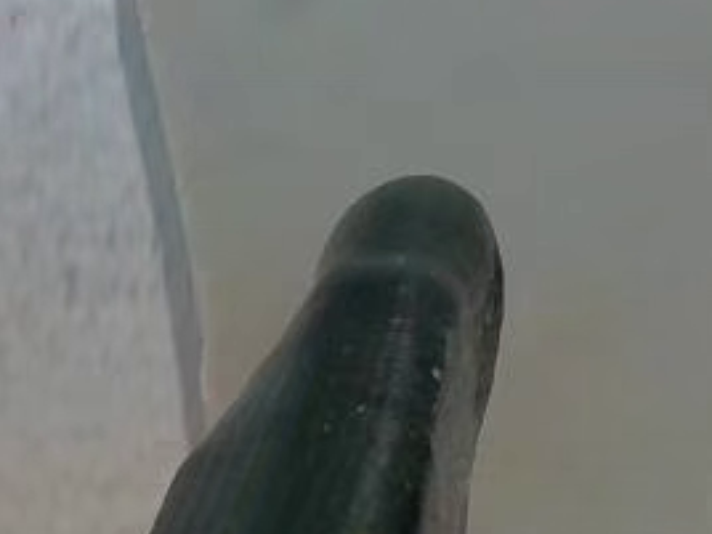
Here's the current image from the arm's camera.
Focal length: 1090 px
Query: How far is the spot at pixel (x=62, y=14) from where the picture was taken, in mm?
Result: 143mm.
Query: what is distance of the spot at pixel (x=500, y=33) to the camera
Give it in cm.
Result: 14.7cm.
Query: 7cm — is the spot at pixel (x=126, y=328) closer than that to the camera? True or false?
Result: False.
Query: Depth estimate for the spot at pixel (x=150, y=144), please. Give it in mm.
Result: 151mm.
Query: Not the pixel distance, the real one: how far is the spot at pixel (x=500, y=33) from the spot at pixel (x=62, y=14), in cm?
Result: 5.7cm.
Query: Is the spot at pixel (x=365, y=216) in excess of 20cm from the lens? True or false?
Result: False.
